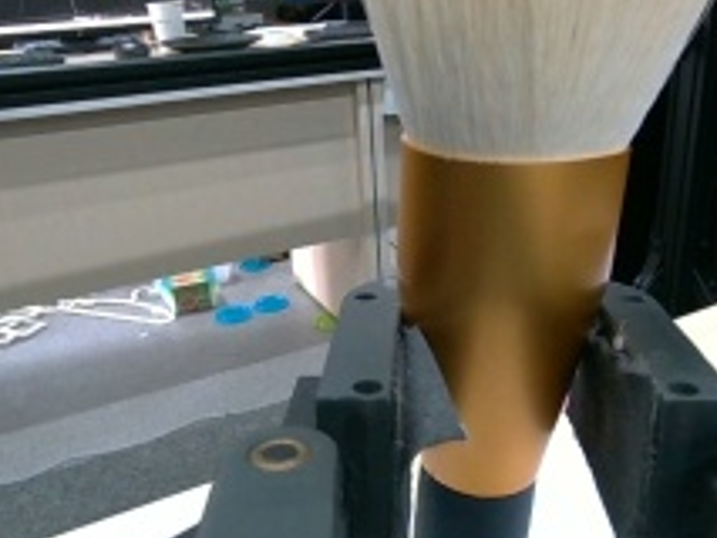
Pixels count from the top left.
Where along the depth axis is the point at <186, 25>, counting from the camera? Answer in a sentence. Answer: Measured from the camera, the point at <186, 25> is 1.69 metres away.
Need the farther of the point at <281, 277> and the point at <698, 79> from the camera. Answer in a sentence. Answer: From the camera's viewpoint, the farther of the point at <281, 277> and the point at <698, 79> is the point at <281, 277>.
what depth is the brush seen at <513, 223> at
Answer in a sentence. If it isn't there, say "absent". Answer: The estimated depth of the brush seen at <513, 223> from the camera is 0.08 metres.
